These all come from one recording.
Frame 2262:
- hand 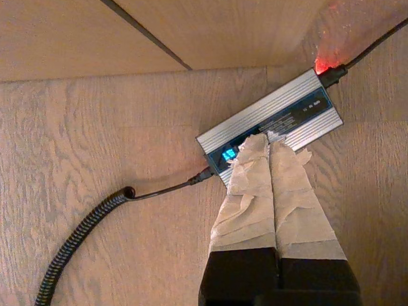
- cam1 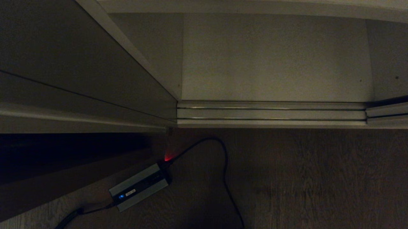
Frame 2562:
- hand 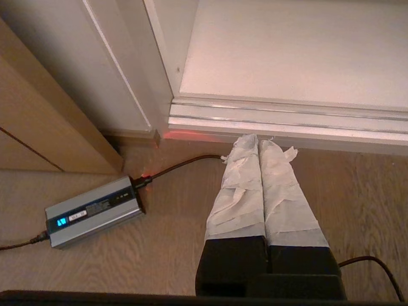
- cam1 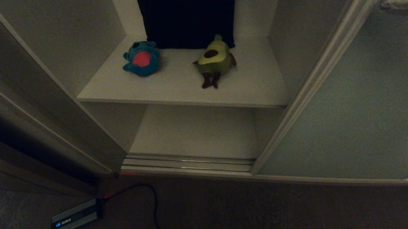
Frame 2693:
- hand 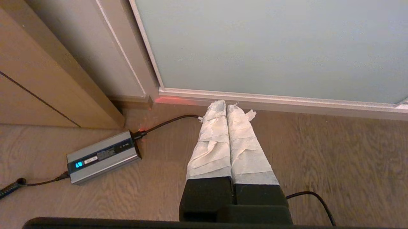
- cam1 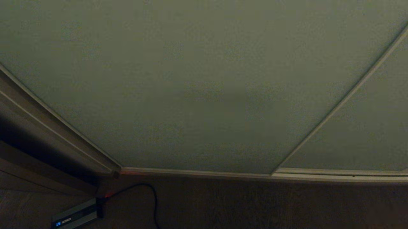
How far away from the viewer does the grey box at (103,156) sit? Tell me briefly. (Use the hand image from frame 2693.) Maybe 67.8 cm.
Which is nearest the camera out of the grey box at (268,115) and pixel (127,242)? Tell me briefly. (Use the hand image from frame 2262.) the grey box at (268,115)
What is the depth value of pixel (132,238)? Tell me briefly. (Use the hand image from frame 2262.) 59.4 cm.
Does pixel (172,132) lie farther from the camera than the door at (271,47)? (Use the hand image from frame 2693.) yep
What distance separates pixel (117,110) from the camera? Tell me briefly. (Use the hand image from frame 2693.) Close to 70.0 cm.
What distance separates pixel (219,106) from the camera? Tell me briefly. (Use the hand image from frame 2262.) Roughly 54.3 cm from the viewpoint.
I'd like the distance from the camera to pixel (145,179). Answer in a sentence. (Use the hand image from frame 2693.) Pixel (145,179) sits about 69.6 cm away.
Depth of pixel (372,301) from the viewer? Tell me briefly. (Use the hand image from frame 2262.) Roughly 54.2 cm from the viewpoint.
